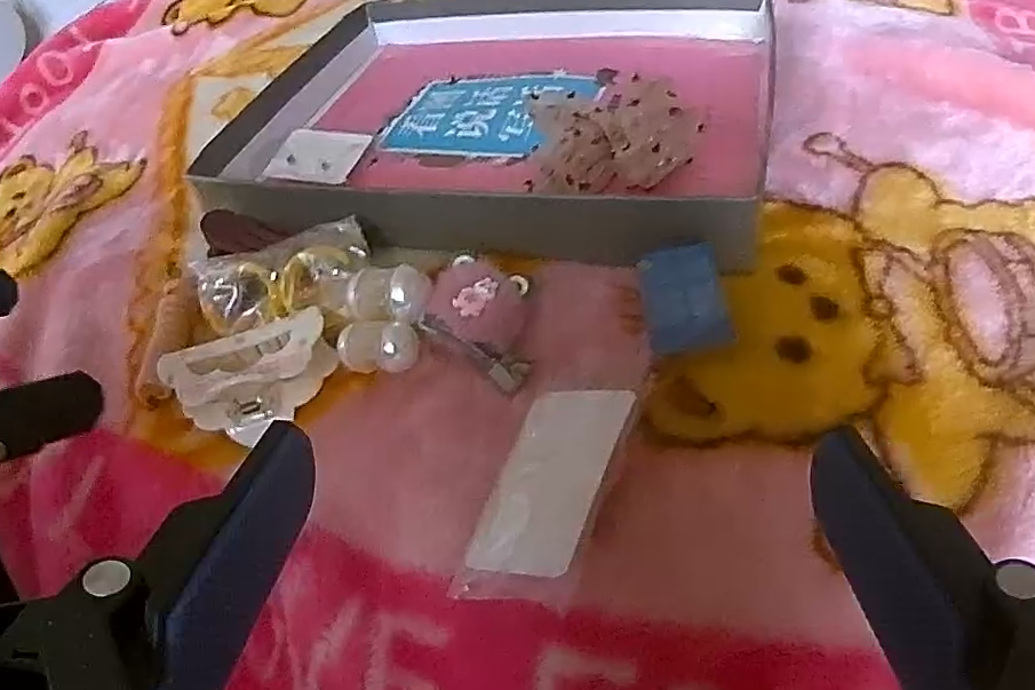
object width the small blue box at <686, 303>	3.0 cm
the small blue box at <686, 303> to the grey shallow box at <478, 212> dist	10.2 cm
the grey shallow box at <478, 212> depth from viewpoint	30.3 cm
